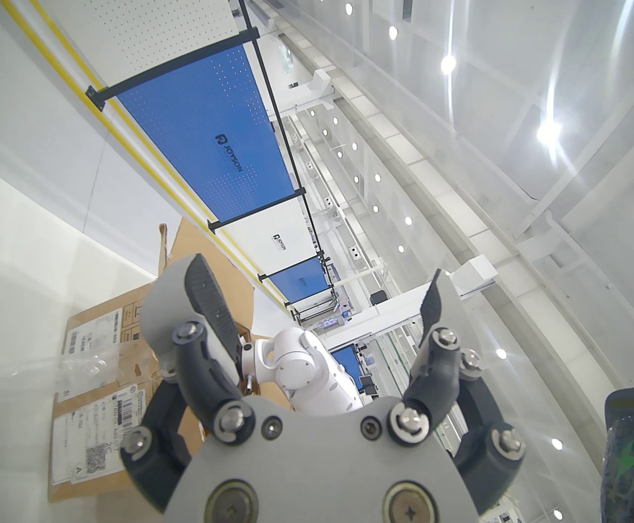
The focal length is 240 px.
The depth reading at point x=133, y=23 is 1.2 m.
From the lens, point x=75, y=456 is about 0.2 m away.
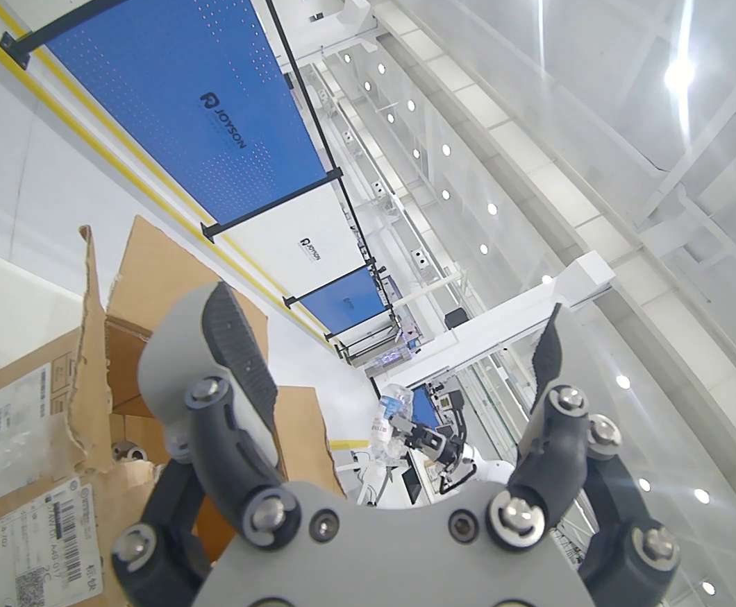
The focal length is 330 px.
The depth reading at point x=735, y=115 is 2.7 m.
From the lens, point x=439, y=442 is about 0.7 m away.
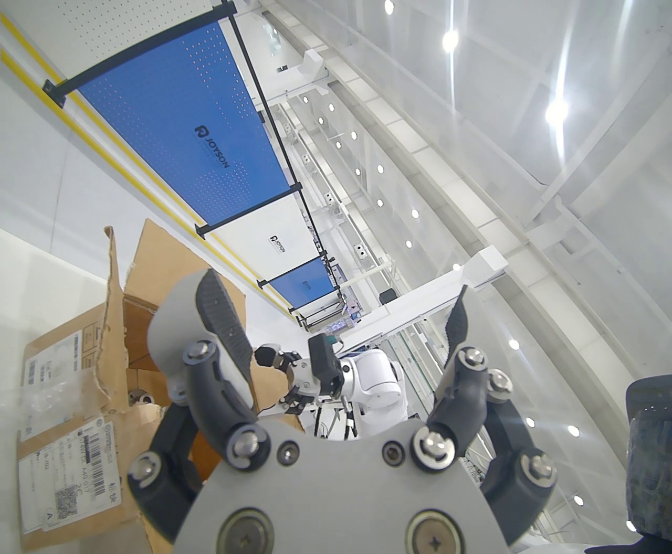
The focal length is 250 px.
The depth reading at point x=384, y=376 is 0.5 m.
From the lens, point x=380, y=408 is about 0.5 m away.
